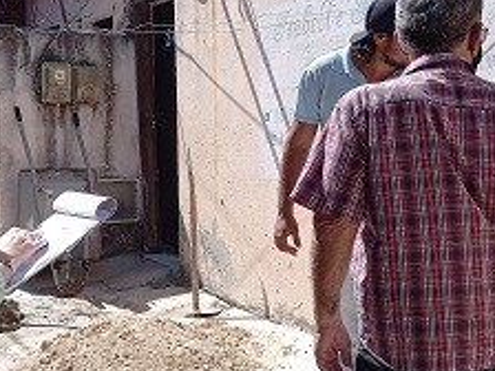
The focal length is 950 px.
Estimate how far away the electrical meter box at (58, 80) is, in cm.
846.1
